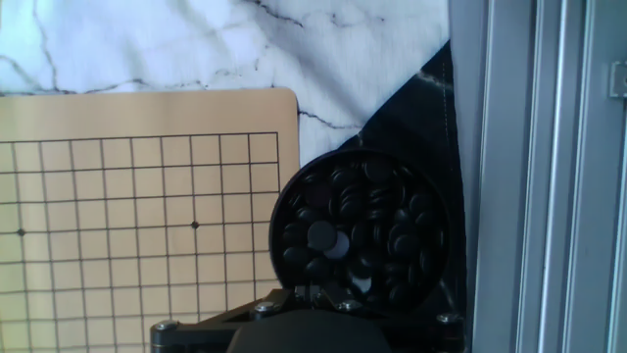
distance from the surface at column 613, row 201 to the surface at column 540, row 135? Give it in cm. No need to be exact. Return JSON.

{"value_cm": 8}

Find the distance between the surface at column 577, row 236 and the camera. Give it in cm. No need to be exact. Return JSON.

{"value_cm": 36}

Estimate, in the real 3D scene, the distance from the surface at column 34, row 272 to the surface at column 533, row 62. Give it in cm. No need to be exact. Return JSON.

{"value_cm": 43}

